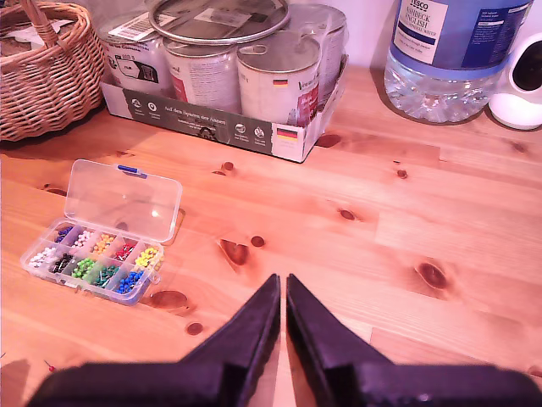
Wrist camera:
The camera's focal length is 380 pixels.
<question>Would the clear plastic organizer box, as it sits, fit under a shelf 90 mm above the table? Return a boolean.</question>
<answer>true</answer>
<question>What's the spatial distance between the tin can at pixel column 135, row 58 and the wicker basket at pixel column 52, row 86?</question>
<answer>approximately 114 mm</answer>
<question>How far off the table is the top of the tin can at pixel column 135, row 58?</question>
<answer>approximately 118 mm</answer>
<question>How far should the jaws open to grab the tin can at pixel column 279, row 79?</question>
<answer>approximately 93 mm</answer>
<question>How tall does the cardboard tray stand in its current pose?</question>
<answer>approximately 47 mm</answer>
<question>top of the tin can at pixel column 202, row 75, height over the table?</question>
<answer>approximately 117 mm</answer>
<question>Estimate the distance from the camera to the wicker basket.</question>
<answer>approximately 491 mm</answer>
